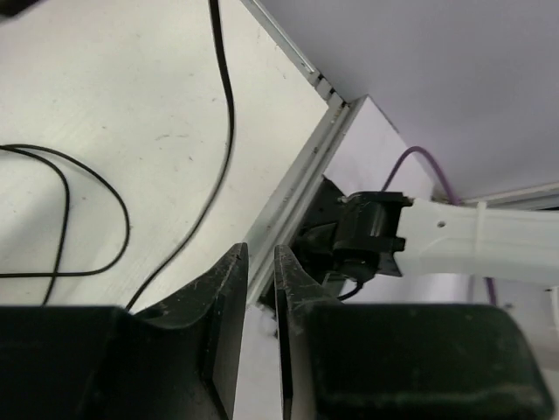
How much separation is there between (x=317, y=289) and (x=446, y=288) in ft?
2.09

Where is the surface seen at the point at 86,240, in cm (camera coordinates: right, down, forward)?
(-16.9, 2.4, 30.8)

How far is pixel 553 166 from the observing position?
53.0 cm

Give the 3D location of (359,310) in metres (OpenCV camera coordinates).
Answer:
(0.009, 0.010, 0.035)

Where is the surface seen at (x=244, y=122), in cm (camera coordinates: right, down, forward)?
(-3.6, -11.4, 42.9)

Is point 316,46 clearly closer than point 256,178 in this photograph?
No

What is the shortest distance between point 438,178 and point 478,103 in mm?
178

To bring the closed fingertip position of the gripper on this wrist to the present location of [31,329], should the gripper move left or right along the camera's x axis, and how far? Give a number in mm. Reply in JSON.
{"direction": "left", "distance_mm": 18}

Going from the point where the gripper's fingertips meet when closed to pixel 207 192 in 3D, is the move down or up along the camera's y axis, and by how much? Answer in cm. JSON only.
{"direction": "up", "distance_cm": 3.9}

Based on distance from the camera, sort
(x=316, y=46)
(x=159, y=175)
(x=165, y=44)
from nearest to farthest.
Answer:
(x=159, y=175) → (x=165, y=44) → (x=316, y=46)

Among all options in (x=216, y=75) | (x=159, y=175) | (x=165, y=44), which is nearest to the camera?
(x=159, y=175)

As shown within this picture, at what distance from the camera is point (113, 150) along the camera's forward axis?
0.33 m

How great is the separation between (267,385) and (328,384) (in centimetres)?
40.2

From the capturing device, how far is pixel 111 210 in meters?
0.32

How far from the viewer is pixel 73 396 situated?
0.03 metres

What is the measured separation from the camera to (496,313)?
0.119 feet

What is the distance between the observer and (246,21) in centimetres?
45.7

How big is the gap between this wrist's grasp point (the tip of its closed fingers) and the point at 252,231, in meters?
0.26

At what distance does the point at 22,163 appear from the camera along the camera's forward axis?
28.9cm

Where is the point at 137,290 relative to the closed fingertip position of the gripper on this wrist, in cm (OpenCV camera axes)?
(-12.4, 5.7, 17.7)

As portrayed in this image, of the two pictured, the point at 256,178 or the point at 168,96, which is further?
the point at 256,178

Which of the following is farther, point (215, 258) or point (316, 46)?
point (316, 46)

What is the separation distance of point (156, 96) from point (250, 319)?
266mm

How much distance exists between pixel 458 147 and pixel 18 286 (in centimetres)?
63.0

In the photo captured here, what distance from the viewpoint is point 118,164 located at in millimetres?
334

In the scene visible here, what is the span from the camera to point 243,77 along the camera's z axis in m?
0.44

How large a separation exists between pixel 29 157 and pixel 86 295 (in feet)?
0.42
